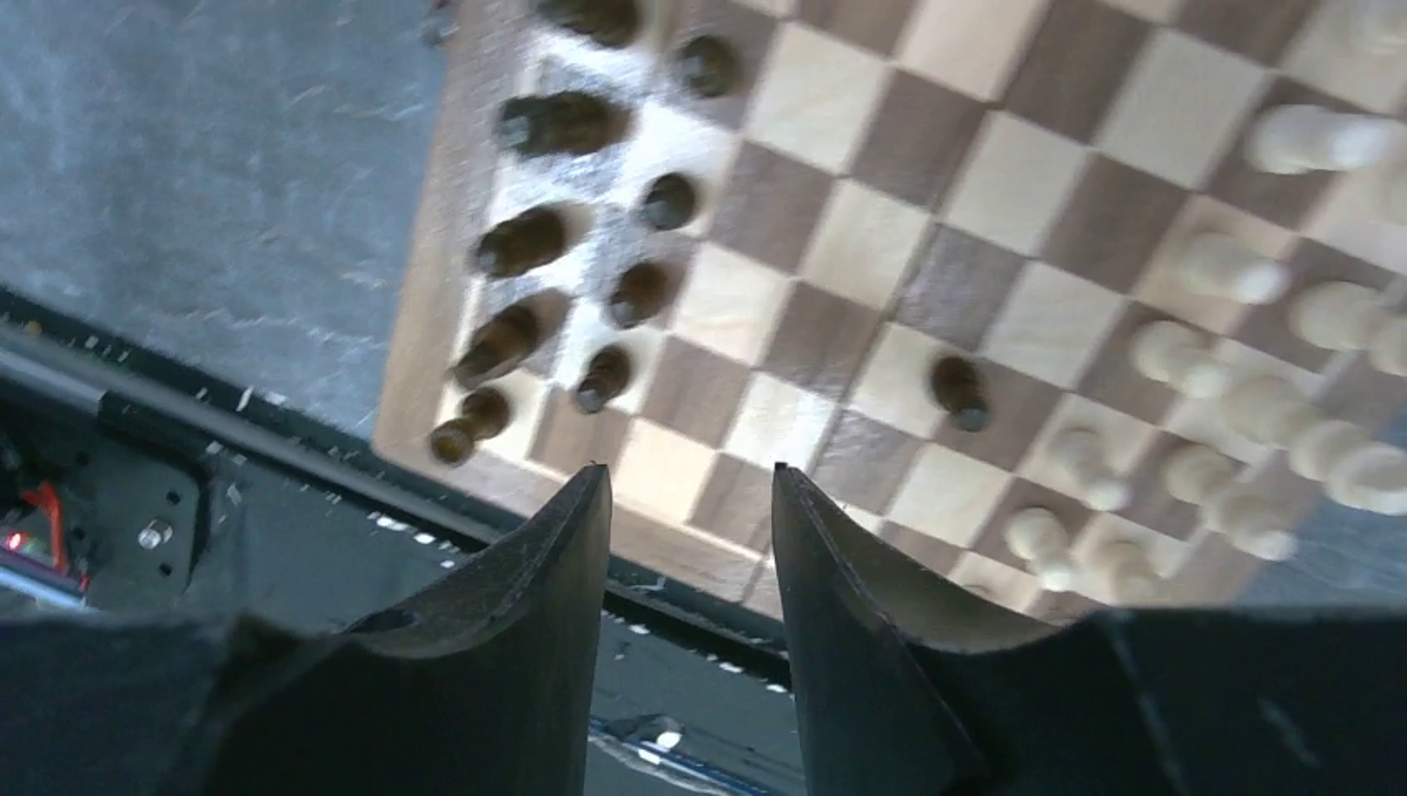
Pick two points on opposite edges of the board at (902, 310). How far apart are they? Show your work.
Actual size ≈ 25.9 cm
Edges: (400, 310), (1285, 310)
Apparent size = 1285 - 400 = 885 px
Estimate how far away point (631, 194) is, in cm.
20.6
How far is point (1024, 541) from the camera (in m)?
0.223
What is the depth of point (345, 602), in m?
0.311
